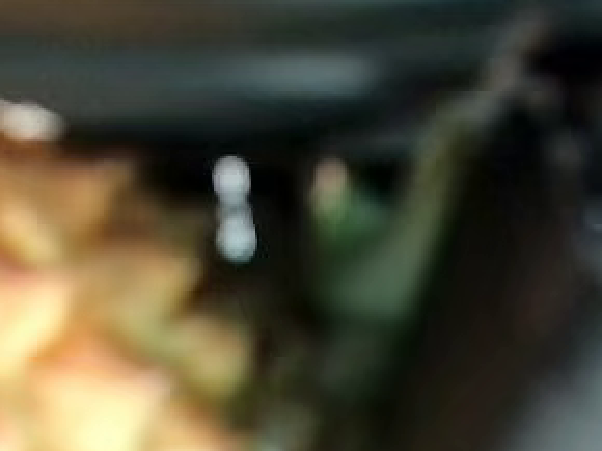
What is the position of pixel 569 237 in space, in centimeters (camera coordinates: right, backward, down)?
(2.1, -5.0, 0.1)

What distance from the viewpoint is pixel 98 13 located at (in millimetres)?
62

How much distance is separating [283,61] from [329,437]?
0.06 meters

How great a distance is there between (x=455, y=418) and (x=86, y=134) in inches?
2.49

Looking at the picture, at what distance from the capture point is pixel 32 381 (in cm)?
8.6

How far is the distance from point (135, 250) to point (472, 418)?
0.191 ft

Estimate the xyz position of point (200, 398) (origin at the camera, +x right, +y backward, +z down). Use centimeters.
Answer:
(-1.6, -9.8, 2.7)

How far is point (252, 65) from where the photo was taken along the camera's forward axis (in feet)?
0.21

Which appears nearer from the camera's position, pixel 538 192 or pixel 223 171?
pixel 538 192

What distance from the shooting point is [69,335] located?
0.09m

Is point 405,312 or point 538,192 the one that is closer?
point 538,192

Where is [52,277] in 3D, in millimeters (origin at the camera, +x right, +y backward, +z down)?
(-35, -90, 8)

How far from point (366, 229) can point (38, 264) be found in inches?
1.80

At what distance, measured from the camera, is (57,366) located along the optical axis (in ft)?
0.29

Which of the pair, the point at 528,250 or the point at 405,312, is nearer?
the point at 528,250

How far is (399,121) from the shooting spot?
7.2 centimetres

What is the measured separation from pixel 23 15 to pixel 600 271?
5.5 cm

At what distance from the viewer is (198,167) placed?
10.0cm

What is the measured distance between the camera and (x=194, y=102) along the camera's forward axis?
0.07m

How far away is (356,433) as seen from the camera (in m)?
0.09
